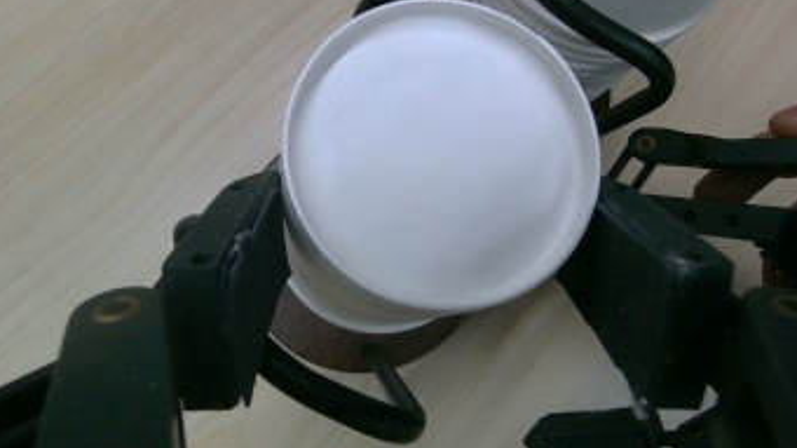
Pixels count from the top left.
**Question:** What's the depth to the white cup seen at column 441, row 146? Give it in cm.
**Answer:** Its depth is about 8.7 centimetres.

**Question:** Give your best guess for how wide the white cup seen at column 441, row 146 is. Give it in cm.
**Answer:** 5.3 centimetres, roughly.

